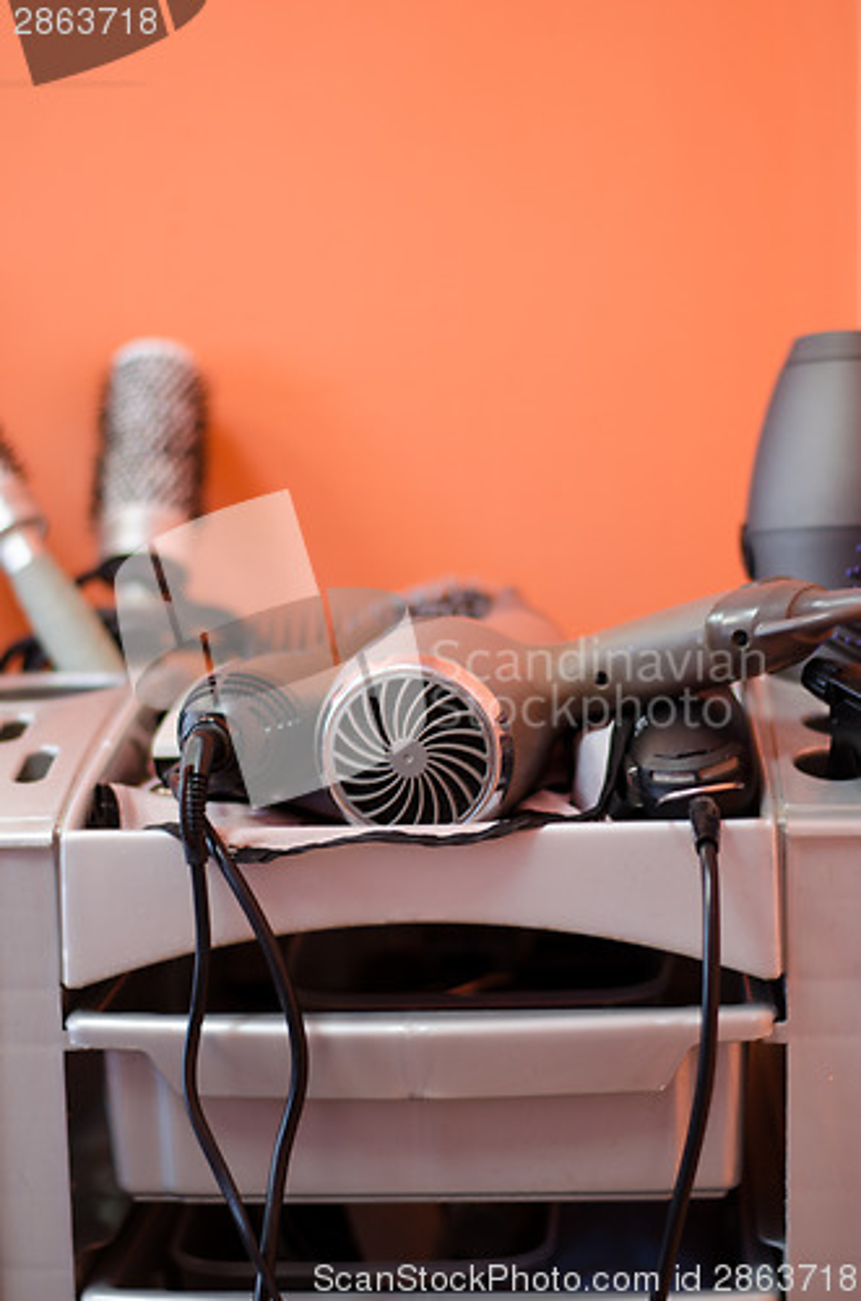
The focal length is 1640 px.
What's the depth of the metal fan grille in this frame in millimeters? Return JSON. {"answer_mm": 747}
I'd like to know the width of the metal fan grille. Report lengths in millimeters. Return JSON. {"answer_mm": 80}
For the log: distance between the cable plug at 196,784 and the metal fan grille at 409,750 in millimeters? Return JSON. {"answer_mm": 98}
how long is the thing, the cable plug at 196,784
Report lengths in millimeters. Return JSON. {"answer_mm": 65}
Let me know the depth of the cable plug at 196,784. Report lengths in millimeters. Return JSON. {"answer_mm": 723}
